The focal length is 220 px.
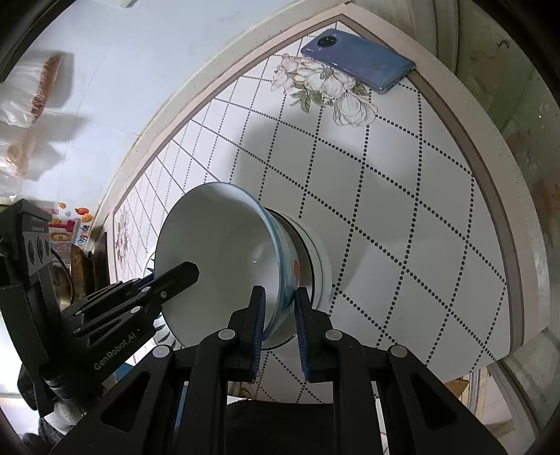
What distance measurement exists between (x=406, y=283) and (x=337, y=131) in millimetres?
162

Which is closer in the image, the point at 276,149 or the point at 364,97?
the point at 364,97

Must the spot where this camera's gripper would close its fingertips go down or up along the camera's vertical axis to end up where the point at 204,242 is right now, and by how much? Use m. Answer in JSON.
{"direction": "up", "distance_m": 0.033}

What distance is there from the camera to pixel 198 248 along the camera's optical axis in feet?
0.544

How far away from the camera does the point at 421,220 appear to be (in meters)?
0.157

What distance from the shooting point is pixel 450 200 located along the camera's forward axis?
0.142 metres

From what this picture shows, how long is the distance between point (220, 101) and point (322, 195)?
0.839 ft

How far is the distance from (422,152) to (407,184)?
0.120 ft

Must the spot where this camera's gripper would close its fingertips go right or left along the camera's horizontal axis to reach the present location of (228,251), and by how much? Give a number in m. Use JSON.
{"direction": "left", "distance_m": 0.043}

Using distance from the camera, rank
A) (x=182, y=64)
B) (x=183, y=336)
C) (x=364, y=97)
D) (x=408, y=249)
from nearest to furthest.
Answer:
1. (x=183, y=336)
2. (x=408, y=249)
3. (x=364, y=97)
4. (x=182, y=64)

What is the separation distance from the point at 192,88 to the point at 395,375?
47.9 centimetres

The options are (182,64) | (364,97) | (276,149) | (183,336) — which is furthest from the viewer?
(182,64)

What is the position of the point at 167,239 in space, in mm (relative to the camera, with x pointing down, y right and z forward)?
(1, -85, 151)

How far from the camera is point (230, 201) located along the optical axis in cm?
14.8

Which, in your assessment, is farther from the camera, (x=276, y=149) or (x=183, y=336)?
(x=276, y=149)

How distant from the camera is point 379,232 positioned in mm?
177

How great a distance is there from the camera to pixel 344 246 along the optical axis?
0.632ft

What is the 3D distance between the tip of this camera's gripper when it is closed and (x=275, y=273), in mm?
32

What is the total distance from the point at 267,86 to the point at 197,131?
0.148 metres

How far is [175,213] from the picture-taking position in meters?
0.146

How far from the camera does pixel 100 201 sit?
0.543 meters

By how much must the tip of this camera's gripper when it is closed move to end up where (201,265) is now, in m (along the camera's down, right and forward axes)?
(-0.014, -0.064, 0.040)

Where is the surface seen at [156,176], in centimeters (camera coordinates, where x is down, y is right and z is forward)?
(-13.0, -25.8, 39.3)

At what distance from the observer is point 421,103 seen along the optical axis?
15.2cm

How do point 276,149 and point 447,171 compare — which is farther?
point 276,149

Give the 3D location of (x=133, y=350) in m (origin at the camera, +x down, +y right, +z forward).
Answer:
(0.058, -0.075, 0.082)

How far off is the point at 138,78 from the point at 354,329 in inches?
19.98
